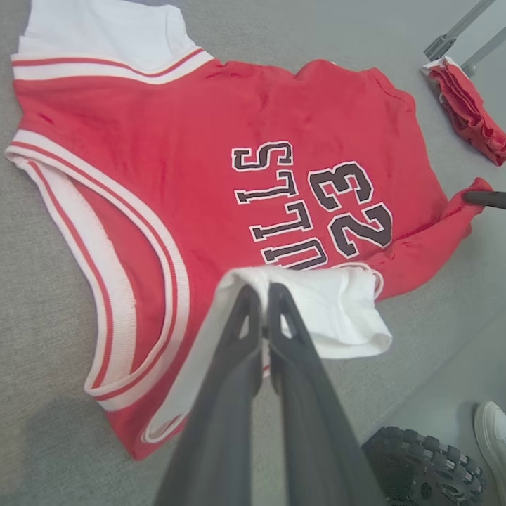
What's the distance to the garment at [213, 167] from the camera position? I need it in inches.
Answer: ~10.1 in
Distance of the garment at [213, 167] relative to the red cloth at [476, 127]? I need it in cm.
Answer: ~43.4 cm
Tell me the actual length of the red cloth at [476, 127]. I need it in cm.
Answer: ~19.0 cm
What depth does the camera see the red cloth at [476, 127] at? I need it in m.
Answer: ~0.492 m
